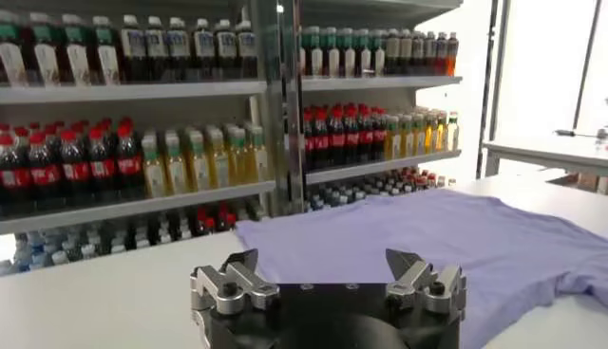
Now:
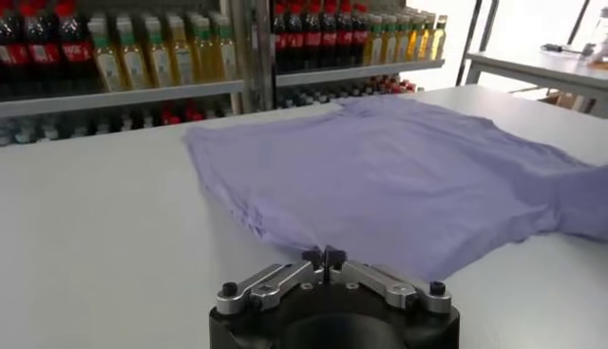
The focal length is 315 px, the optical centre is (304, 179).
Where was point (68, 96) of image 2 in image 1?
[116, 204]
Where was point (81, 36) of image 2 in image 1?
[135, 152]
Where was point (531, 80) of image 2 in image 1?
[550, 164]
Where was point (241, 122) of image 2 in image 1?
[286, 226]
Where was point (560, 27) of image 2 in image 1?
[561, 112]
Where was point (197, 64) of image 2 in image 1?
[232, 169]
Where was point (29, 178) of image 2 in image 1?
[93, 295]
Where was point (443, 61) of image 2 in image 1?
[459, 151]
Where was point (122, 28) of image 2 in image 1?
[170, 143]
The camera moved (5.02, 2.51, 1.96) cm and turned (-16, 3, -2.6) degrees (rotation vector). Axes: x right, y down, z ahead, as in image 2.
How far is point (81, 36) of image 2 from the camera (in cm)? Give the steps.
Match in image 1: (135, 152)
Lens distortion: small
Corrected for the turn = (135, 152) rotated by (16, -3, 2.6) degrees = (104, 47)
Disparity in x = 104 - 81 = 23 px
Pixels from centre = 104 - 304 = -200 px
Depth = (focal length * move right - pixels from centre * move ahead) / disparity = (315 * 5.02 - (-200) * 1.96) / 23 = (1581.3 - (-392)) / 23 = 1973.3 / 23 = 85.8 cm
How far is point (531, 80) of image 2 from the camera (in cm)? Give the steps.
Match in image 1: (550, 164)
Lens distortion: small
Corrected for the turn = (550, 164) rotated by (16, -3, 2.6) degrees = (538, 86)
Disparity in x = 538 - 531 = 7 px, too small to triangulate
Depth ≈ 111.7 cm
